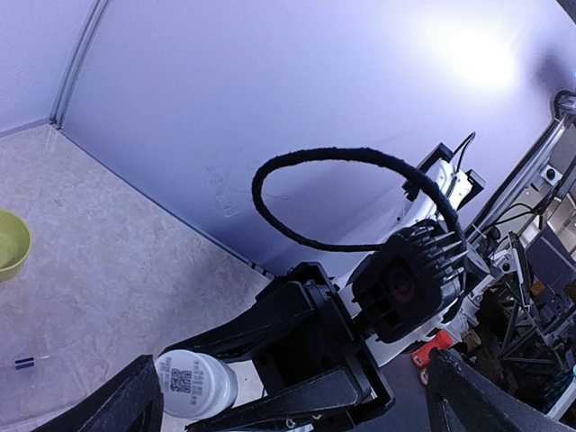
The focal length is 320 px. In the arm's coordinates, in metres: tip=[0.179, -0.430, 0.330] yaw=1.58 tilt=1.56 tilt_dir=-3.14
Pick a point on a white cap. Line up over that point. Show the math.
White cap: pixel (199, 384)
Going straight down, the gripper lands at: (236, 419)
Gap right in the image: about -0.023 m
Gap up in the image: about -0.002 m
Image right, in the arm's axes = (cos(yaw), sin(yaw)) = (cos(1.58), sin(1.58)) = (-0.009, 1.000)
Image up, in the arm's axes = (-sin(yaw), cos(yaw)) = (-1.000, -0.009)
Move = gap right * image right + gap up * image up = -0.023 * (-0.009, 1.000) + (-0.002) * (-1.000, -0.009) = (0.002, -0.023) m
Target = tip + move = (0.179, -0.430) + (0.002, -0.023) = (0.181, -0.453) m
Length of the move = sqrt(0.002^2 + (-0.023)^2) = 0.023 m
Lined up before the move (within 0.02 m)? 0.023 >= 0.02, so no
